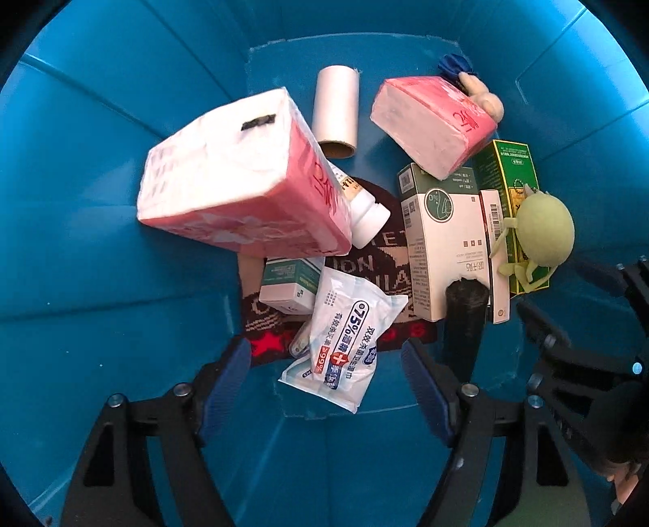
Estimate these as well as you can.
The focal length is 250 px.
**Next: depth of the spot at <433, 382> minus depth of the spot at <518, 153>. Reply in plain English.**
Approximately -100 mm.

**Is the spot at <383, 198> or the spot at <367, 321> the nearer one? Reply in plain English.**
I'd say the spot at <367, 321>.

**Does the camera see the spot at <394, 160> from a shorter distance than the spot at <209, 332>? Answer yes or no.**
no

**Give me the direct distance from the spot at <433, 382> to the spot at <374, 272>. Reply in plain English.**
Somewhere around 151 mm.

